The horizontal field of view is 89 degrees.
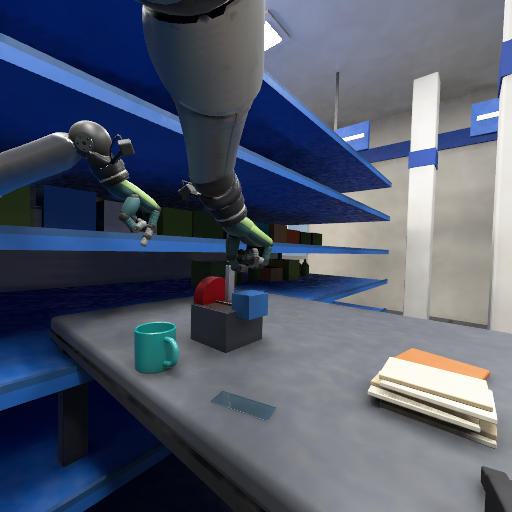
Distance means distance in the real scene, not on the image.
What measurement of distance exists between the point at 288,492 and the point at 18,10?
1487mm

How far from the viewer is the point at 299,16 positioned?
275.4 cm

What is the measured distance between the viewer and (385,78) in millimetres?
3694

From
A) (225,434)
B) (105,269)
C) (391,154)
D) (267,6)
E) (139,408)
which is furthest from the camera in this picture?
(391,154)

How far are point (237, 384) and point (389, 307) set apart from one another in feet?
16.297

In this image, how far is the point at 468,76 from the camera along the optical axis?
3.603 m

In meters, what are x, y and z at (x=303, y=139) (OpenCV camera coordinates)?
(0.335, -0.823, 1.826)

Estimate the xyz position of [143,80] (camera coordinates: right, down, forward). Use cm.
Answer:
(-53.3, -83.2, 122.6)

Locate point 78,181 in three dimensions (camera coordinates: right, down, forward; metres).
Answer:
(-1.090, -0.458, 1.589)

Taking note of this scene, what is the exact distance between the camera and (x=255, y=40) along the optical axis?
15.5 cm

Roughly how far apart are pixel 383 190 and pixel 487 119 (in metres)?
2.004

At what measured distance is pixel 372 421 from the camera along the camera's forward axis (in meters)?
0.356

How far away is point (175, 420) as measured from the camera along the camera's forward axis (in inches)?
14.51

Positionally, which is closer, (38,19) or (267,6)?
(38,19)

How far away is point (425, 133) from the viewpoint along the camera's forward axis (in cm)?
313.7

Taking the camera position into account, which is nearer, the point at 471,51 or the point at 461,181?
the point at 471,51

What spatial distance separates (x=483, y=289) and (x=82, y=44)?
5.166 metres

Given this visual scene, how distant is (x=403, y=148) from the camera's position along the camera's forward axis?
451.0cm

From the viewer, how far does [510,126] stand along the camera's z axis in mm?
1521

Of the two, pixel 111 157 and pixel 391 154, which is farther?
pixel 391 154

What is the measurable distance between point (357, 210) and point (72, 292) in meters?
2.371

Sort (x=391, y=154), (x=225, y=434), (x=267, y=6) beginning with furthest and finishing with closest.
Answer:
(x=391, y=154) > (x=267, y=6) > (x=225, y=434)

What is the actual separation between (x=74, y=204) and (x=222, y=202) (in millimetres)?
1252
